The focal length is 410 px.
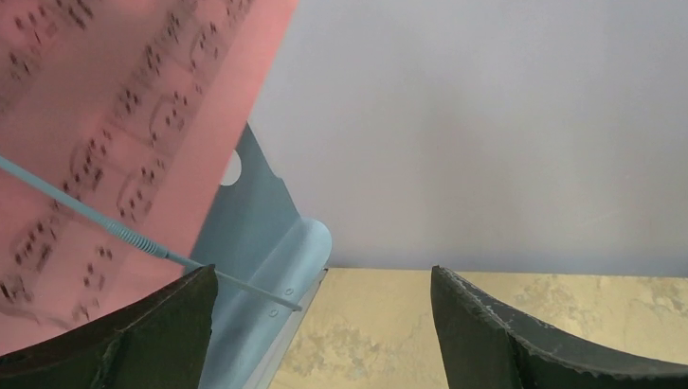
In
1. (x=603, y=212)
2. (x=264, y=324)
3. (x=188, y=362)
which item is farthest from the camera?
(x=603, y=212)

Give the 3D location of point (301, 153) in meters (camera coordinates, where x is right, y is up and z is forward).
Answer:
(-0.078, 0.075, 0.760)

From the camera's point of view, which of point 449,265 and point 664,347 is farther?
point 449,265

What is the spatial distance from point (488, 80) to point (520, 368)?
0.548 meters

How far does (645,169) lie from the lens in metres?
0.557

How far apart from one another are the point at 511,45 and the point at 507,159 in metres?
0.170

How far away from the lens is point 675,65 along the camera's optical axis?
0.476m

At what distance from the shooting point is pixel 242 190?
0.217m

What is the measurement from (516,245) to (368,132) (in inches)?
12.80

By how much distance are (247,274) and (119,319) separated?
0.122 m

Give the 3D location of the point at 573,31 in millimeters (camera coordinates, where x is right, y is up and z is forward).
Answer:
(276, 196, 492)

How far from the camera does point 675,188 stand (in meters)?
0.558

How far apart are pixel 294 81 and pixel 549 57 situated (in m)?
0.374

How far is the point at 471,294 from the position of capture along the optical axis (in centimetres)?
11.1

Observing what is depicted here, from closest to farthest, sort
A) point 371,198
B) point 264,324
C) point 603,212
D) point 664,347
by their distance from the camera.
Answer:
1. point 264,324
2. point 664,347
3. point 603,212
4. point 371,198

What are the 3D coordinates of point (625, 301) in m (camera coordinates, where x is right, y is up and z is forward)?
(0.423, -0.161, 0.599)

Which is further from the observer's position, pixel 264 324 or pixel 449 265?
pixel 449 265

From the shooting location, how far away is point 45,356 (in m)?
0.073

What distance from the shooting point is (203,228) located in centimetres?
19.6

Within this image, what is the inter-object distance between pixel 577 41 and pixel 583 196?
234mm

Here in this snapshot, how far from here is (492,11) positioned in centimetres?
51.1

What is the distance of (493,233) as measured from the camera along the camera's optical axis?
0.707 meters

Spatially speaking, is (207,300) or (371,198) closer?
(207,300)
